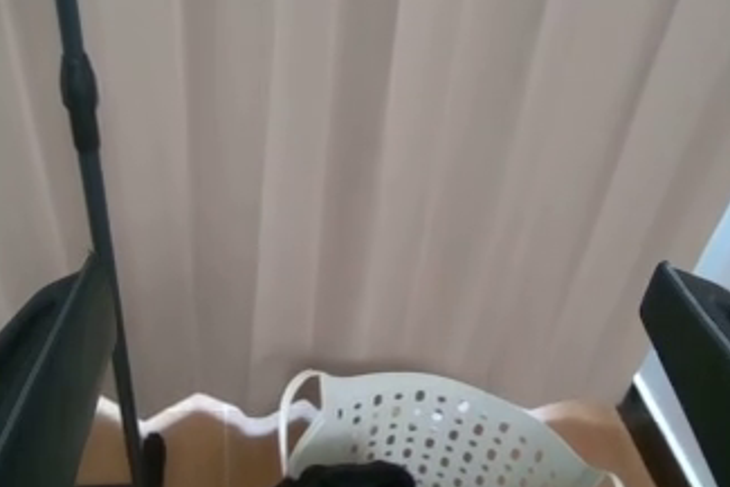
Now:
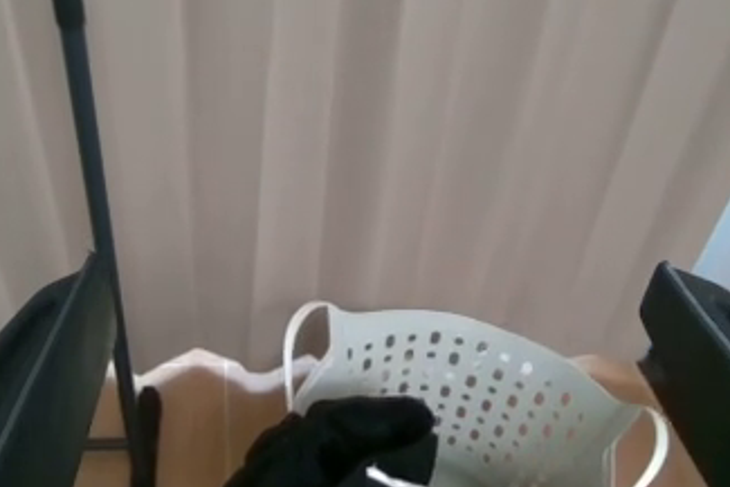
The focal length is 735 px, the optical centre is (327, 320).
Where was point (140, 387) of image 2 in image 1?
[145, 432]
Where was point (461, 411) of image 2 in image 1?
[445, 461]
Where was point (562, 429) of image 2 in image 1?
[536, 483]
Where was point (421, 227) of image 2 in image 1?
[408, 285]
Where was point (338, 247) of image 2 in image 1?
[329, 304]
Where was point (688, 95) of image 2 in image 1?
[664, 164]
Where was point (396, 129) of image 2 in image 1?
[383, 204]
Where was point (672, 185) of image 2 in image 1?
[649, 241]
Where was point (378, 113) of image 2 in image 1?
[366, 190]
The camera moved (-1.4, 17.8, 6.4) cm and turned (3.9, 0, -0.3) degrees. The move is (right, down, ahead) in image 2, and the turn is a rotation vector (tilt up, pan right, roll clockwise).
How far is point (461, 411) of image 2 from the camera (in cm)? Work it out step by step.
In image 1: (445, 461)
Lens distortion: small
Without the rotation = (445, 461) rotated by (-3.9, 0, 0.3) degrees = (446, 514)
Parallax in y = 514 - 411 = 103 px
Pixels from centre = 514 - 320 = 194 px
Depth = (focal length · move down - pixels from centre · move ahead) / parallax = (735 · 17.8 - 194 · 6.4) / 103 = (13083 - 1241.6) / 103 = 11841.4 / 103 = 115.0 cm
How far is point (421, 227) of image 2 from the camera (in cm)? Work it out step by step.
In image 1: (408, 285)
Lens distortion: small
Without the rotation = (408, 285) rotated by (-3.9, 0, 0.3) degrees = (408, 335)
Parallax in y = 335 - 227 = 108 px
Pixels from centre = 335 - 320 = 15 px
Depth = (focal length · move down - pixels from centre · move ahead) / parallax = (735 · 17.8 - 15 · 6.4) / 108 = (13083 - 96) / 108 = 12987 / 108 = 120.2 cm
